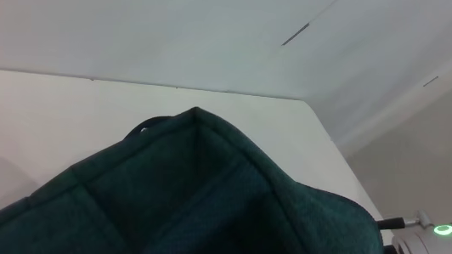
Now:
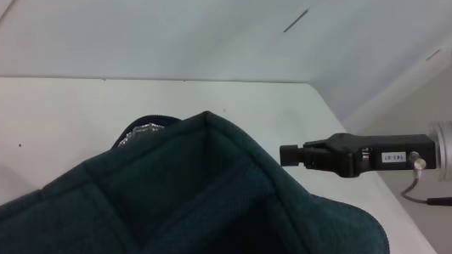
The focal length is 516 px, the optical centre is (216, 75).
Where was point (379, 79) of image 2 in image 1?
[375, 102]
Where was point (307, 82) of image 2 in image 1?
[302, 99]
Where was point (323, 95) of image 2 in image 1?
[318, 114]
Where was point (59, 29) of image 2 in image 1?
[48, 21]
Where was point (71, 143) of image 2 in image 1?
[52, 143]
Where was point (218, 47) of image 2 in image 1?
[214, 55]
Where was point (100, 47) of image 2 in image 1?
[90, 44]
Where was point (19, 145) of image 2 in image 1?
out of view
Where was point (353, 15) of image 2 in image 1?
[355, 33]
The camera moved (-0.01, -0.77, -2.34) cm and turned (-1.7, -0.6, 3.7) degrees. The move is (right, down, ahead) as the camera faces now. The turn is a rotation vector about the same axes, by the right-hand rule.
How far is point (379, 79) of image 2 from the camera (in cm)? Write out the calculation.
Match in image 1: (375, 102)
Lens distortion: small
Corrected for the turn = (375, 102) rotated by (1.7, 0.6, -3.7) degrees = (382, 76)
Parallax in x = 382 - 379 = 3 px, too small to triangulate
Depth by eye ≈ 119.7 cm
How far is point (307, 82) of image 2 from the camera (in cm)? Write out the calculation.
Match in image 1: (302, 99)
Lens distortion: small
Corrected for the turn = (302, 99) rotated by (1.7, 0.6, -3.7) degrees = (308, 78)
Parallax in y = 78 - 82 = -4 px, too small to triangulate
Depth by eye ≈ 91.9 cm
